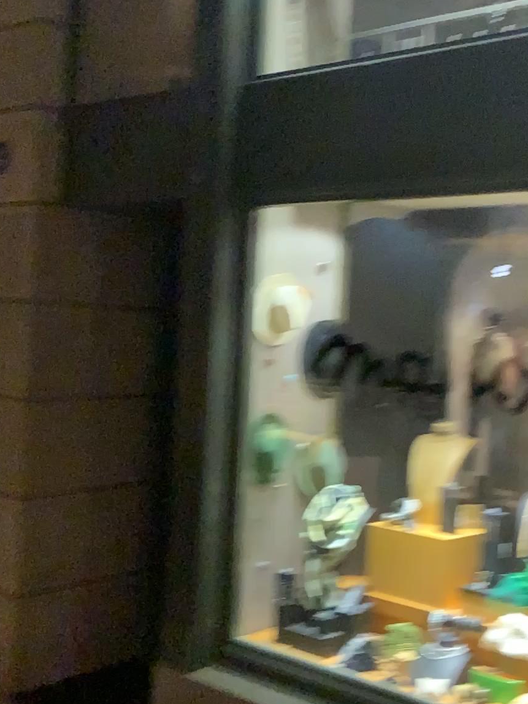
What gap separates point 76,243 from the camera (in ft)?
15.8

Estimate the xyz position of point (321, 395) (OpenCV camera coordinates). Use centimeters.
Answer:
(26, 20, 448)

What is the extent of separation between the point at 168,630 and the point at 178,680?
21 cm

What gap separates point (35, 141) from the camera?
479cm

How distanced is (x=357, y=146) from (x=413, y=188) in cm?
28

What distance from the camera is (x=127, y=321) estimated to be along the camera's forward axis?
4844 mm

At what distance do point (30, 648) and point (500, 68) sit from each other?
3492 mm

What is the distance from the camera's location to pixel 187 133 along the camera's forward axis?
4188 millimetres

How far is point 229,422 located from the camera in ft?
13.3

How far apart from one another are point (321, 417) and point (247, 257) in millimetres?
890

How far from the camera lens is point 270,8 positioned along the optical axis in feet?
13.3

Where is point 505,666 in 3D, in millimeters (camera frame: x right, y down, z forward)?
(894, 1169, 3617)

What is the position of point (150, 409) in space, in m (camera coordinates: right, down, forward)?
(-0.56, 0.28, 4.89)

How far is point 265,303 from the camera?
419 cm

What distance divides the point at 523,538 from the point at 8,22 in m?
3.41

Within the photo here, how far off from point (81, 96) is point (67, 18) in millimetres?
389

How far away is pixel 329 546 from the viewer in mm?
4110

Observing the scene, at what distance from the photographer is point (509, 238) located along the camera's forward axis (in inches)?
185
